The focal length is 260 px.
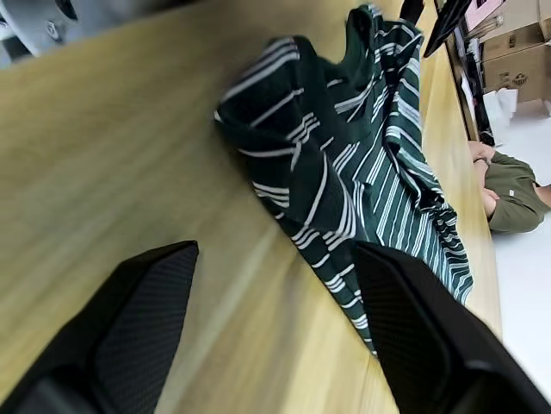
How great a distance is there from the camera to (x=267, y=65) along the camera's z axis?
11.6cm

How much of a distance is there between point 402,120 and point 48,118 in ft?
0.899

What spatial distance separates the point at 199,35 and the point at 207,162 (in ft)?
0.190

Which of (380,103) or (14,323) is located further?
(380,103)

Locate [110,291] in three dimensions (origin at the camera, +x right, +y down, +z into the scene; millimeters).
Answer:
(-40, 16, 64)

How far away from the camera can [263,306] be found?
0.124 metres

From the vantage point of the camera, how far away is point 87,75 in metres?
0.084

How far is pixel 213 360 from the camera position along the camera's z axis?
10.1cm

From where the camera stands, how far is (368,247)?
3.45 inches

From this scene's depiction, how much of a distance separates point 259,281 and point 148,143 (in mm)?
74

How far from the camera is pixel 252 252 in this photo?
0.406ft

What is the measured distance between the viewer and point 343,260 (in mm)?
160

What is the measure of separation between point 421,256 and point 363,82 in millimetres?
188

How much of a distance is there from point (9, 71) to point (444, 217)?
1.211 feet

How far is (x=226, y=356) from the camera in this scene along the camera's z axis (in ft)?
0.347

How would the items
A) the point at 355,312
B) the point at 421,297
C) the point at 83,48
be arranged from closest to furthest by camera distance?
the point at 421,297
the point at 83,48
the point at 355,312

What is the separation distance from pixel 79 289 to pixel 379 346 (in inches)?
3.58

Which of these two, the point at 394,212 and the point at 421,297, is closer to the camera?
the point at 421,297

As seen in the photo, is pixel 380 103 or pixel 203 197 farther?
pixel 380 103

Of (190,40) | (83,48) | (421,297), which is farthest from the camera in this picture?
(190,40)

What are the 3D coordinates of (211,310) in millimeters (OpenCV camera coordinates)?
(-25, 34, 104)

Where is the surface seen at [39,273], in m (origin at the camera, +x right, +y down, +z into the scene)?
(-0.063, 0.013, 0.069)

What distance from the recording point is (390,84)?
26.3 cm
